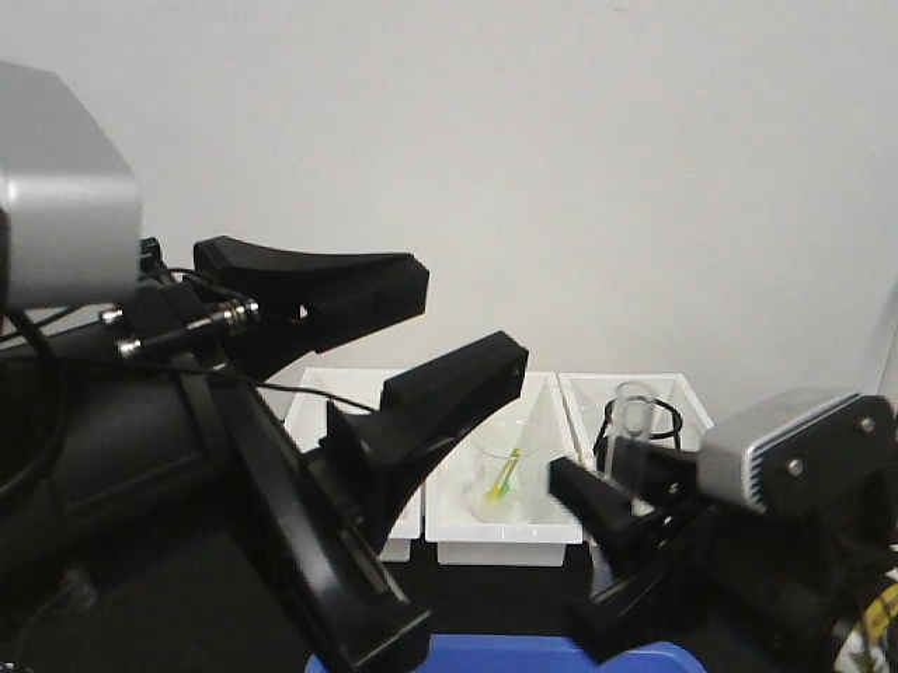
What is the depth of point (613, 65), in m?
0.772
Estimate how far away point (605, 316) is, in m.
0.892
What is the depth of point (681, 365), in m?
0.923
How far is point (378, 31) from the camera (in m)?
0.759
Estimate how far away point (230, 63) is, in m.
0.779
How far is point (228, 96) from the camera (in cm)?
79.4
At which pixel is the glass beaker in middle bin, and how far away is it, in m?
(504, 499), 0.801 m
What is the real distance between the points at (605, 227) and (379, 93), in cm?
31.2
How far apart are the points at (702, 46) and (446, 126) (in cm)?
29.5
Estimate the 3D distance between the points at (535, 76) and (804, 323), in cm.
47.1
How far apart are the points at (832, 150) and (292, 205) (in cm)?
64.2
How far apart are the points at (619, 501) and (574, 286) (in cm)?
56.6
